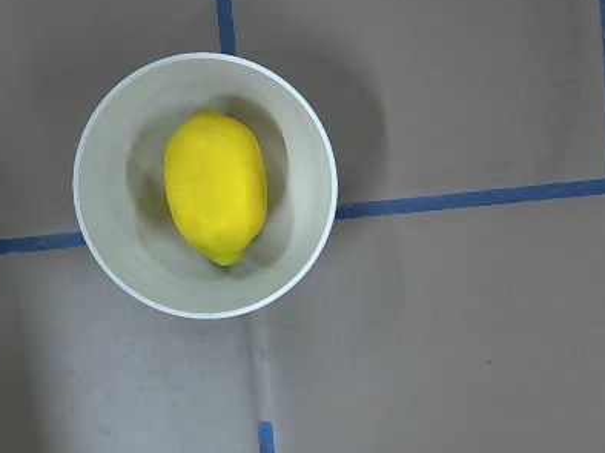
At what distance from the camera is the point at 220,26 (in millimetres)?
465

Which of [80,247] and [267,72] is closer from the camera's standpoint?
[267,72]

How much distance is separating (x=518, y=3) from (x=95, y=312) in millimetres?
343

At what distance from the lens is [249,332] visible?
18.97 inches

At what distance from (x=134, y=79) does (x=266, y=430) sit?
247mm

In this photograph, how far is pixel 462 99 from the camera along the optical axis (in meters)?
0.46

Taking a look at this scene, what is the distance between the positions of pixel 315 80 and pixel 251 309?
0.16 m

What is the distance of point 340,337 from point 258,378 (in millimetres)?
62

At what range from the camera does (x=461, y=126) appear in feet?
1.50

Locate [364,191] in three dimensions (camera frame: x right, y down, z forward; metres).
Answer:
(0.041, -0.023, 0.467)

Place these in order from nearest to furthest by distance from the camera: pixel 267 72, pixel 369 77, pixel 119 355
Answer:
pixel 267 72
pixel 369 77
pixel 119 355

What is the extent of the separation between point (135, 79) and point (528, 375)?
31.0 cm

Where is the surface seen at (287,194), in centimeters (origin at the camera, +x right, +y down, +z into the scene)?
(-0.9, -2.1, 46.4)

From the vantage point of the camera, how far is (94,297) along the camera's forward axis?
48.8 centimetres

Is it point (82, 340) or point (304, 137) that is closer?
point (304, 137)

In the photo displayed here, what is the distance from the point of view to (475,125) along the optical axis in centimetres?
45.7

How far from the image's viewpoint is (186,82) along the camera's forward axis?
424 mm

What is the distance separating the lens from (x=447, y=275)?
1.532ft

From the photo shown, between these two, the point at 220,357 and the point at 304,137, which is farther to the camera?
the point at 220,357

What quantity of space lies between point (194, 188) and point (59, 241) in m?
0.13

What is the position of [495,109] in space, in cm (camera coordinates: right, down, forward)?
(12.4, -7.5, 45.5)

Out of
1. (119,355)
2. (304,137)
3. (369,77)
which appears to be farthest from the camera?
(119,355)

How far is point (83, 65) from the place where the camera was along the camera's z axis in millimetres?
474
